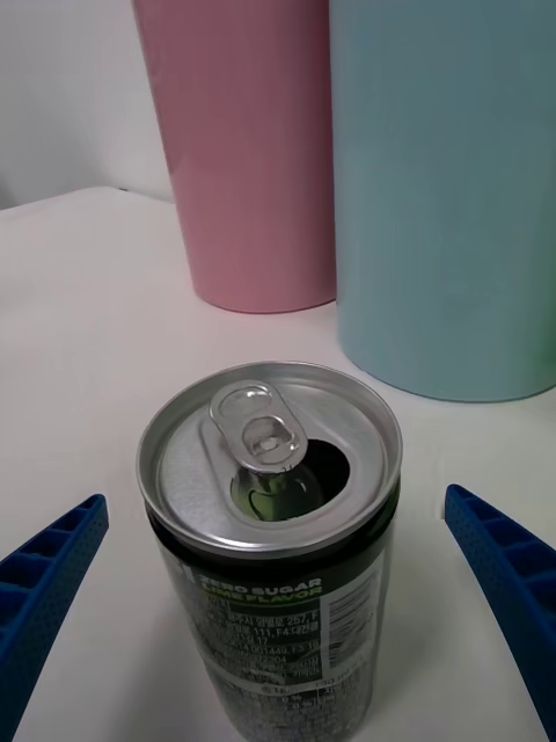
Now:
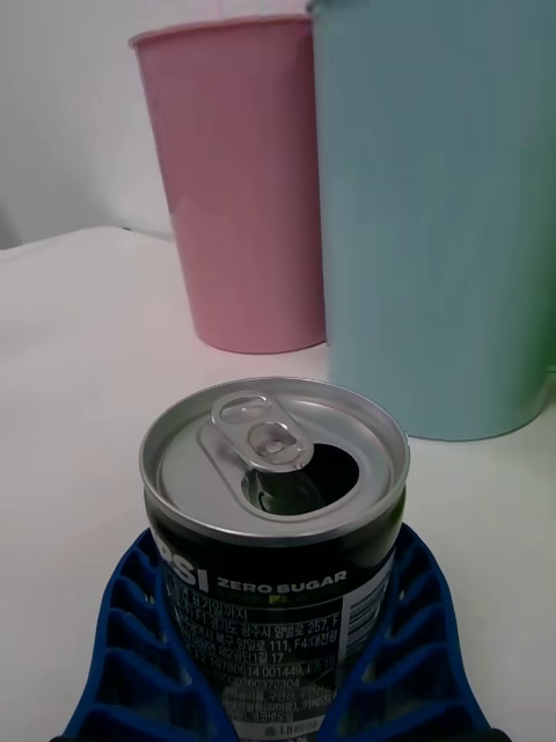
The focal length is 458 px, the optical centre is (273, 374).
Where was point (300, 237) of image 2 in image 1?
[310, 185]
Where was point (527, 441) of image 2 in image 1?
[552, 403]
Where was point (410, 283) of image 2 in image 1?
[435, 227]
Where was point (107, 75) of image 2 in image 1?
[100, 19]
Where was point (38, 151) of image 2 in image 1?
[30, 107]
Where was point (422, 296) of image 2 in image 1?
[447, 241]
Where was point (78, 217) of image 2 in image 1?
[73, 179]
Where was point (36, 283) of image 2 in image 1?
[29, 244]
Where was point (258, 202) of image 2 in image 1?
[266, 144]
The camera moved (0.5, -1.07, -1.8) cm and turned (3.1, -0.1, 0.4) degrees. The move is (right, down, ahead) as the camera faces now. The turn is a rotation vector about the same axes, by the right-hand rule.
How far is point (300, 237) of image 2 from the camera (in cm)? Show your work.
In image 1: (310, 185)
Lens distortion: small
With the camera's turn undone = (310, 185) rotated by (-3.1, 0.1, -0.4) degrees = (309, 213)
Shift in y = 213 − 237 = -24 px
Pixels from centre = 213 − 374 = -161 px
Depth = (focal length × move down − pixels from centre × move ahead) ÷ shift = (458 × (-1.07) − (-161) × (-1.8)) ÷ (-24) = (-490.06 − 289.8) ÷ (-24) = -779.86 ÷ (-24) = 32.5 cm
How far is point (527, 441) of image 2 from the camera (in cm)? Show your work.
In image 1: (552, 403)
Lens distortion: small
With the camera's turn undone = (552, 403) rotated by (-3.1, 0.1, -0.4) degrees = (555, 426)
Shift in x = 555 − 527 = 28 px
Pixels from centre = 555 − 273 = 282 px
Depth = (focal length × move right − pixels from centre × move ahead) ÷ shift = (458 × 0.5 − 282 × (-1.8)) ÷ 28 = (229 − (-507.6)) ÷ 28 = 736.6 ÷ 28 = 26.3 cm
